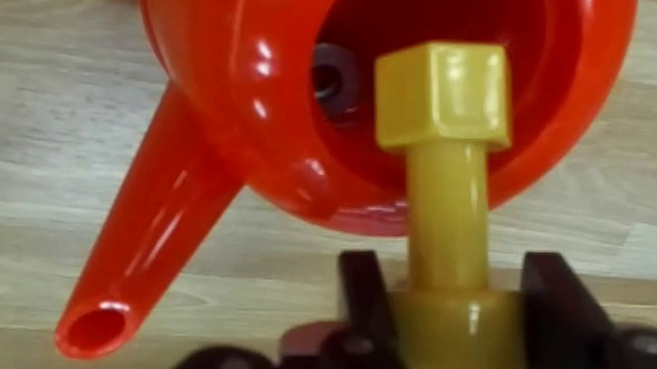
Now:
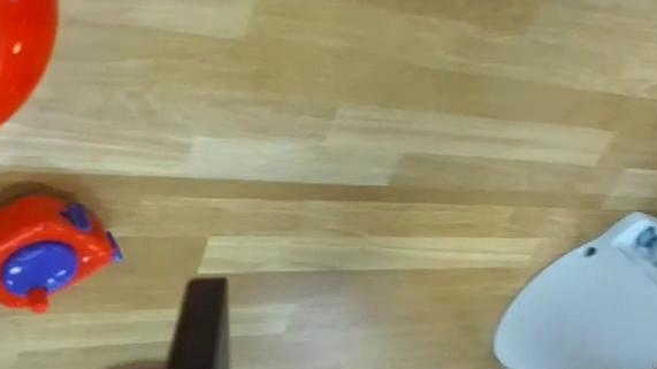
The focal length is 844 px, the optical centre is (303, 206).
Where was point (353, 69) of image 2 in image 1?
out of view
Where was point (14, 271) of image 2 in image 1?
out of view
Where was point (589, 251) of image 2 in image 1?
out of view
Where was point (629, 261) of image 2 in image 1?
out of view
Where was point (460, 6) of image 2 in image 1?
out of view
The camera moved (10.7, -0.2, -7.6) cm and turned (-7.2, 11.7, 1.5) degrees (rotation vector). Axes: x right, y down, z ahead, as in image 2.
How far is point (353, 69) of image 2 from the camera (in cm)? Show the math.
Same point in image 1: out of view, so can't triangulate
Estimated depth ~ 41.5 cm
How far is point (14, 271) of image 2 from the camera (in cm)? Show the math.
Same point in image 1: out of view, so can't triangulate
Estimated depth ~ 37.1 cm
